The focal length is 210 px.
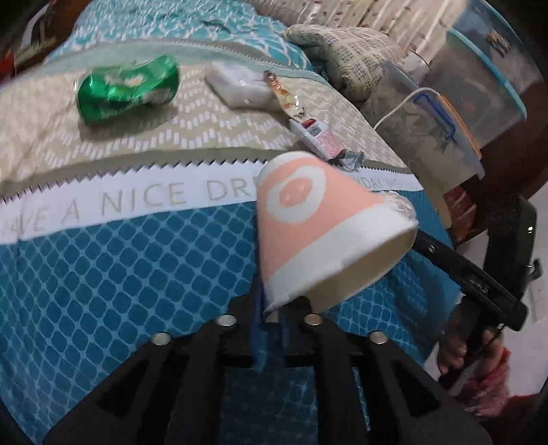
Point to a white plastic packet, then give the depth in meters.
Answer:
(240, 86), 0.196 meters

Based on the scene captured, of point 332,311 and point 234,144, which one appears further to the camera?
point 234,144

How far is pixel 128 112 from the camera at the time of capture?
0.152 meters

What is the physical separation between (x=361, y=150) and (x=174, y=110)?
0.285 meters

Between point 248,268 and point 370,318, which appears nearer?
point 248,268

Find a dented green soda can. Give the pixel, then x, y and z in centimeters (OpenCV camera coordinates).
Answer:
[127, 91], at (-11.8, -11.6, 11.5)

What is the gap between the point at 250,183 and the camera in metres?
0.166

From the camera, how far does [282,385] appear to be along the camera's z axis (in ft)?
0.337

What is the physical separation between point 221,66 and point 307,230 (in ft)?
0.856

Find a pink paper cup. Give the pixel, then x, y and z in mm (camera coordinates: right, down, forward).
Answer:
[308,219], at (17, -5, 89)

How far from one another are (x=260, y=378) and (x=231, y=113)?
25.0cm

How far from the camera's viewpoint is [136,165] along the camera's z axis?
0.431 feet

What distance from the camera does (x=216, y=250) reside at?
0.423 feet

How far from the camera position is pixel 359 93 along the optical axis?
1.801ft

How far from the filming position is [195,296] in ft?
0.362

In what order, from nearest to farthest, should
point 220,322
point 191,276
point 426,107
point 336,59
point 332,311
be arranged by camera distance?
point 220,322, point 191,276, point 332,311, point 426,107, point 336,59

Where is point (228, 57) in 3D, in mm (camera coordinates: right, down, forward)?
(-87, -370, 330)

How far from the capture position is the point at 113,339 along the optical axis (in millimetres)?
78

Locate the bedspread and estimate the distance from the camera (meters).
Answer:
[137,274], 0.101 meters

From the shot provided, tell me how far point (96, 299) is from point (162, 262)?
0.049 meters

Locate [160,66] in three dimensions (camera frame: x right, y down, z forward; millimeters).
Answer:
(-103, -156, 133)
